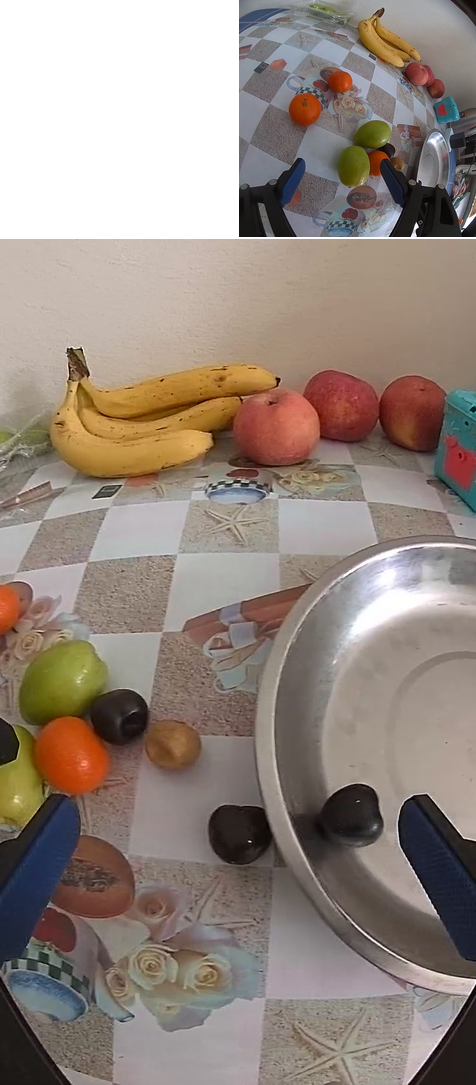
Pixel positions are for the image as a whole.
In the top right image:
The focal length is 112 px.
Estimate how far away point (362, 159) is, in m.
0.122
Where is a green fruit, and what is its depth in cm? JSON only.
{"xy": [353, 166], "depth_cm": 11.7}
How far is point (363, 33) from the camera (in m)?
0.204
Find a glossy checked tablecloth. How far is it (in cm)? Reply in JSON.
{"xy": [270, 133], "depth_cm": 12.5}
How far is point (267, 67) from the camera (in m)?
0.139
